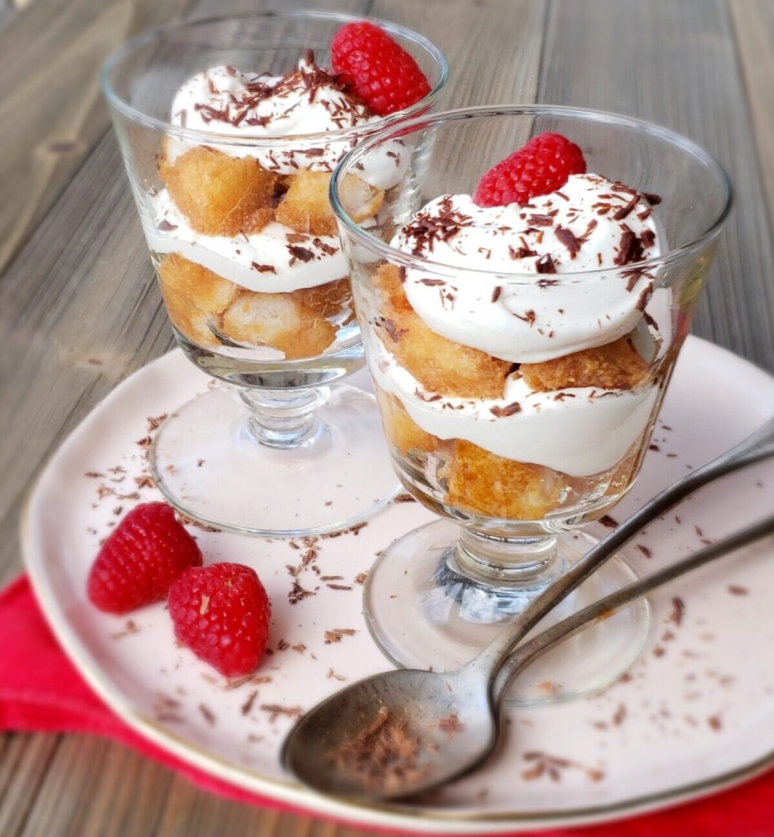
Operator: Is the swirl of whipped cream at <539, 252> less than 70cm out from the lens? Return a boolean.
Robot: True
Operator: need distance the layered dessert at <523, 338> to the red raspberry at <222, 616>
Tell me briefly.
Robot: Straight line: 9.1cm.
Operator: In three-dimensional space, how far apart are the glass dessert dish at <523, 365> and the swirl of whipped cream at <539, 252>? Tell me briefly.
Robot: Around 2.3cm.
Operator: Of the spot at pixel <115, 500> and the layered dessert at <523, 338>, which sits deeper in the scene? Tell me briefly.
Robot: Farther: the spot at pixel <115, 500>
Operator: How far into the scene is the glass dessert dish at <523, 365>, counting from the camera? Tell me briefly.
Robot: About 30.4cm from the camera.
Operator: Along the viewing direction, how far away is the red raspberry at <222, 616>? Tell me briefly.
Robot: Somewhere near 33.1cm.
